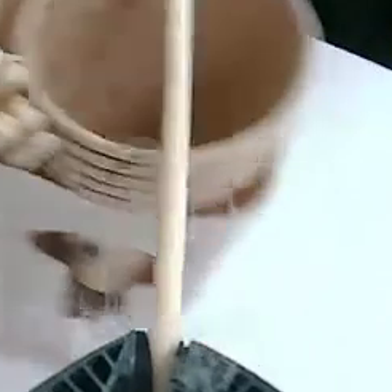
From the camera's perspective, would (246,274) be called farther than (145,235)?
Yes

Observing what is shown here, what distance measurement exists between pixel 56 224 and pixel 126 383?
11.0cm

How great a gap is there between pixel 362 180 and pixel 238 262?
9.2 cm

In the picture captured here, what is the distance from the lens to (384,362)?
0.35 meters

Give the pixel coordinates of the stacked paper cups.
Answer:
(149,66)

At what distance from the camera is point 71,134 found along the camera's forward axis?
0.19 m

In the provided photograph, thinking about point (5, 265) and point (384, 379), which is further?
point (384, 379)

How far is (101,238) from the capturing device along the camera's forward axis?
9.00 inches

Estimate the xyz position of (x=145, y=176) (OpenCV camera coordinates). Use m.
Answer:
(-0.014, -0.005, 0.198)

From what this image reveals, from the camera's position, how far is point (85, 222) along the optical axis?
0.22 metres

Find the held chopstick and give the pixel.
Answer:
[174,144]

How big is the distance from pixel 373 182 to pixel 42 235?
0.737 feet

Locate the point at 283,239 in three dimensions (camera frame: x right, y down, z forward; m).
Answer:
(0.045, 0.023, 0.373)

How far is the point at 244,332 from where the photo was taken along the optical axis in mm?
343

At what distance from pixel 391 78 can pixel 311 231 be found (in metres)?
0.13

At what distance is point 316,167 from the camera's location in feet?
1.31

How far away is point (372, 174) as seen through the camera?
0.41 metres

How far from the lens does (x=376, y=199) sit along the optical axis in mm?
397

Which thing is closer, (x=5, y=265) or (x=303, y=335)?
(x=5, y=265)
